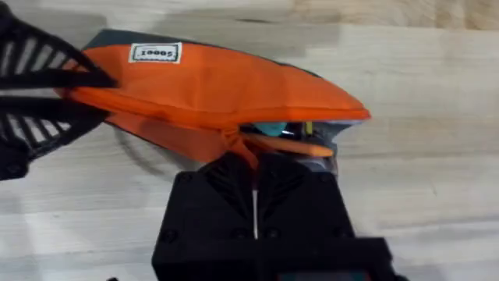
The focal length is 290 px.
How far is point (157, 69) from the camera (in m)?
0.206
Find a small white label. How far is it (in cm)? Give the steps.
Location: (161, 51)
Edge pixels: (130, 52), (181, 52)
Size in the image = 181 − 130 = 51 px
Real size ≈ 3.7 cm
Depth = focal length × real size ÷ size in the image = 290 × 3.7 ÷ 51 = 21.0 cm
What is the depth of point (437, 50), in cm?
28.9
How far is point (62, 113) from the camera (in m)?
0.163
